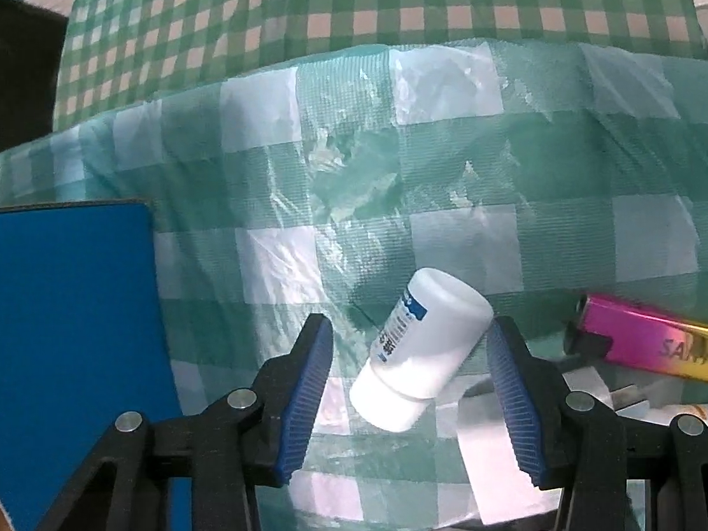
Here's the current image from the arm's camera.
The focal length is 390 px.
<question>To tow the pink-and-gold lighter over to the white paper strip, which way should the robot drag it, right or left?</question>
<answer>left</answer>
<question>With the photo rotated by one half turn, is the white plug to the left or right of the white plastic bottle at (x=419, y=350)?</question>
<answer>left</answer>
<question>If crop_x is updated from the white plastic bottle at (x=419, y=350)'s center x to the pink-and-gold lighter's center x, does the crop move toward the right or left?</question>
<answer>right</answer>
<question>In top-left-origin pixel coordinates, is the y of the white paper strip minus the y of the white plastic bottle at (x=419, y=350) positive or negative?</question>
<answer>positive</answer>
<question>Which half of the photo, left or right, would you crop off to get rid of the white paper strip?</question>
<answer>right</answer>
